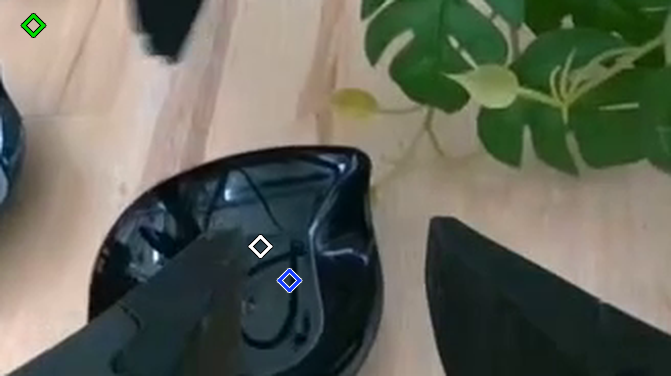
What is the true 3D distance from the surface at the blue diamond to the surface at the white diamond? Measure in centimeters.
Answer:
around 1.3 centimetres
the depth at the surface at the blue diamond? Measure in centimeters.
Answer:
around 17.8 centimetres
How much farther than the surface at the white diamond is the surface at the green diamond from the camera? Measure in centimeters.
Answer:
around 11.7 centimetres
